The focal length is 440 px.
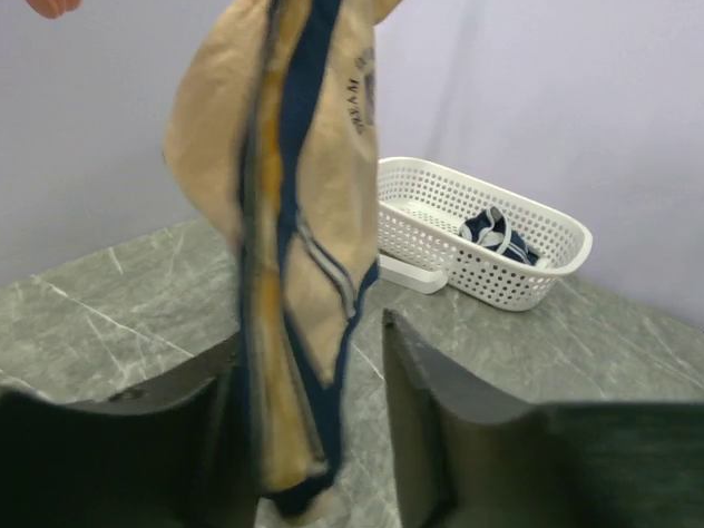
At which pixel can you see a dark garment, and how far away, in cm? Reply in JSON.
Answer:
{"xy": [498, 235], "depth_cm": 67.4}

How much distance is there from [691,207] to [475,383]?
0.727 metres

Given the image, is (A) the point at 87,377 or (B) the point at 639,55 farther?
(B) the point at 639,55

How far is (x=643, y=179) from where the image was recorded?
650 millimetres

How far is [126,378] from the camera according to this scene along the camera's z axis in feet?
1.310

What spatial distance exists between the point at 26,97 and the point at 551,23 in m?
0.688

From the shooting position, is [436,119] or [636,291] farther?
[436,119]

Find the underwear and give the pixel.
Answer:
[295, 218]

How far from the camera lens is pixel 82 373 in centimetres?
39.4

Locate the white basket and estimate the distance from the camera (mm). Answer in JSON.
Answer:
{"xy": [485, 274], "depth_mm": 566}

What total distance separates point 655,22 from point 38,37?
73.7 cm

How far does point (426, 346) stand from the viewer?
0.109 meters

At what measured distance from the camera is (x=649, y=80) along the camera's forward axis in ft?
1.986

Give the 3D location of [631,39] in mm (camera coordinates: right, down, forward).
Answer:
(387, -311, 601)

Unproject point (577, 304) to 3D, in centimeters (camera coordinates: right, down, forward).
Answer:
(33.2, 6.0, 63.9)

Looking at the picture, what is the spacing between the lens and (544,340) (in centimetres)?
55.6

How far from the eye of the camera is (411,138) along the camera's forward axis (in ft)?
2.749

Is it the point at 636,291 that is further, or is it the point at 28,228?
the point at 636,291

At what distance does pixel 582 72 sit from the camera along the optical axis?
0.646m

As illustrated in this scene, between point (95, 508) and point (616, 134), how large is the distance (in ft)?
2.525
